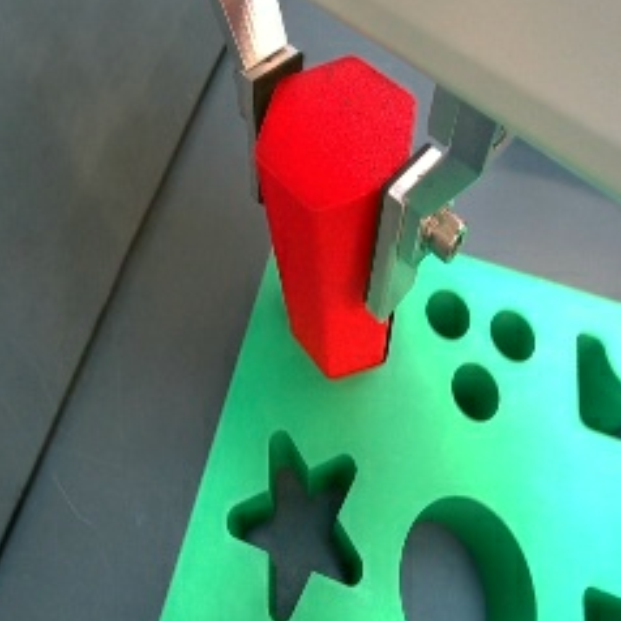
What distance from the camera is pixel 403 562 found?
0.205m

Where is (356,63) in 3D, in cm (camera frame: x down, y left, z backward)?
(-5.9, -1.5, -13.1)

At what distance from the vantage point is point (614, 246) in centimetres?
28.5

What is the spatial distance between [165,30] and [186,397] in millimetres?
216

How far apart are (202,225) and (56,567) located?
0.175 meters

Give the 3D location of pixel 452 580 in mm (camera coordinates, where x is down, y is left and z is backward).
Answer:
(101, -70, -202)

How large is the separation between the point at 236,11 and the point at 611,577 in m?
0.207

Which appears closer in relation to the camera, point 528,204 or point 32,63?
point 32,63

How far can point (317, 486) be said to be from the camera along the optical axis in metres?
0.198

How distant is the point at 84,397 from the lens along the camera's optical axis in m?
0.237

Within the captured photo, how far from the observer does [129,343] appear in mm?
252

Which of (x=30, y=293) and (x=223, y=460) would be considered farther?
(x=30, y=293)

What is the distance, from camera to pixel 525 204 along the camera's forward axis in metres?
0.298

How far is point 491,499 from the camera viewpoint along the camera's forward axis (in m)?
0.172

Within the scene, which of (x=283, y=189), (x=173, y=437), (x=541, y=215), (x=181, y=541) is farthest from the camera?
(x=541, y=215)

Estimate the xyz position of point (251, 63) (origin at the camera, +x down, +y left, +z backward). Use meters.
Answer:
(-0.059, 0.019, -0.129)

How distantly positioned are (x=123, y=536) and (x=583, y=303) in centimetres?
25.3

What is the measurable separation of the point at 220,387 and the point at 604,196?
291mm

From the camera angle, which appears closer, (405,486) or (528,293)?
(405,486)

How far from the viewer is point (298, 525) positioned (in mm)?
210

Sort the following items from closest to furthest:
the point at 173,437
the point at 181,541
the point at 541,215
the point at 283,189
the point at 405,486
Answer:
the point at 283,189 < the point at 405,486 < the point at 181,541 < the point at 173,437 < the point at 541,215

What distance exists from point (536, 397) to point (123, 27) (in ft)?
1.016

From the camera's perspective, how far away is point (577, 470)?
17.8cm
